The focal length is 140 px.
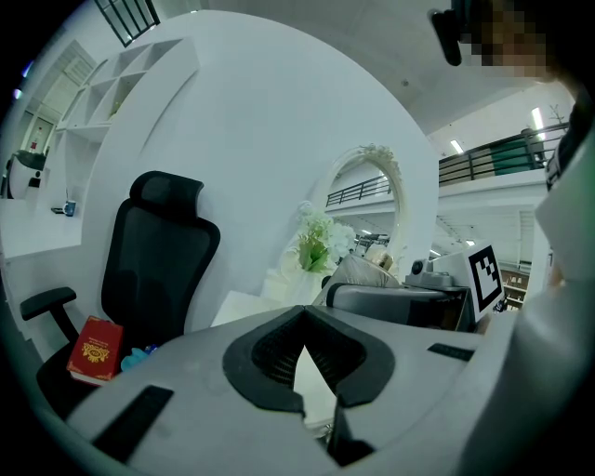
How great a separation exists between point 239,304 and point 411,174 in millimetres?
1114

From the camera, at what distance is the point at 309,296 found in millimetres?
321

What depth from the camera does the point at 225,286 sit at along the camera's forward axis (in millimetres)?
550

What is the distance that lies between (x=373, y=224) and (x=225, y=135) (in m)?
0.841

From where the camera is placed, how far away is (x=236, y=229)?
555mm

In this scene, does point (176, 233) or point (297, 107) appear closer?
point (176, 233)

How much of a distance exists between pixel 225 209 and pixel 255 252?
0.220 metres

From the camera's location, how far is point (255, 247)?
57.0cm

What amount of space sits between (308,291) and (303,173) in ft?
1.598

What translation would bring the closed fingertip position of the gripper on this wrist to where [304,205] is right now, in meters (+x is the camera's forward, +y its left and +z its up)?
(0.408, -0.010, 0.175)

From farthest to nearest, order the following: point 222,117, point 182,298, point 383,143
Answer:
point 383,143, point 222,117, point 182,298

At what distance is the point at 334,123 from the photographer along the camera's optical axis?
22.77 inches

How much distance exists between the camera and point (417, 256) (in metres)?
0.729

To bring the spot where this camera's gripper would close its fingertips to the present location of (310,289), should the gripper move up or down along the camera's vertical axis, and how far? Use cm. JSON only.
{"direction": "down", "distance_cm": 6.9}

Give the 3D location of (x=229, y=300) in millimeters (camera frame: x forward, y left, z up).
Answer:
(441, 248, -221)

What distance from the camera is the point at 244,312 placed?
0.403 m

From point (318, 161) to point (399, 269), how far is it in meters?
0.694

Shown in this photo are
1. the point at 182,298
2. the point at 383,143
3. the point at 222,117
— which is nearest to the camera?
the point at 182,298

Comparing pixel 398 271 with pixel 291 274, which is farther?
pixel 398 271

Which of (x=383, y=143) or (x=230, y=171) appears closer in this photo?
(x=230, y=171)

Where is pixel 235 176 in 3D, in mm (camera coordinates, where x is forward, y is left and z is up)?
(541, 273, 265)

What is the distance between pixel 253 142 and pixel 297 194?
12.44 inches

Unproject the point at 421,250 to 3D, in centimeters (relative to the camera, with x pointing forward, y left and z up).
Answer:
(73.8, -78.5, -8.0)

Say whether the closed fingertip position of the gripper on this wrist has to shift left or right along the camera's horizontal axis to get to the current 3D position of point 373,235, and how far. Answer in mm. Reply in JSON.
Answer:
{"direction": "right", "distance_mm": 373}

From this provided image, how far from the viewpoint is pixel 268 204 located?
57.0 cm

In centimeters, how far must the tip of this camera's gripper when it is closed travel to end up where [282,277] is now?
42.4

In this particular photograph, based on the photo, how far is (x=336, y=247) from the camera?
0.832 feet
